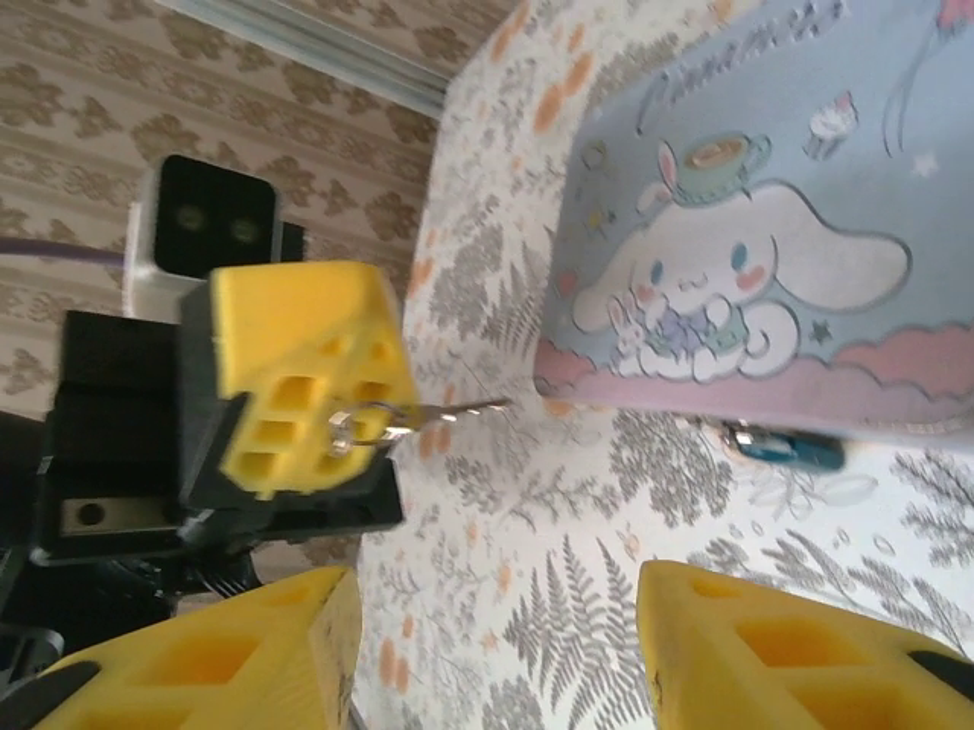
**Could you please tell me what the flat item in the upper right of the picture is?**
It is a light blue and pink tray or mat with a cartoon of a white, long-eared character.

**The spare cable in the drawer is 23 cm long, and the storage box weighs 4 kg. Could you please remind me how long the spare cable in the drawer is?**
The spare cable in the drawer is 23 cm long.

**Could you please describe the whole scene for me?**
Yellow and black gripper parts reach over a surface covered with a white leaf and plant print, and one of them is by a small metal item. A pastel cartoon-printed item and a small teal object rest on the surface. Behind them is a beige and brown patterned background.

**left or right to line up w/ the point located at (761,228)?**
Right.

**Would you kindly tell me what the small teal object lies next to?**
The edge of the cartoon-printed item

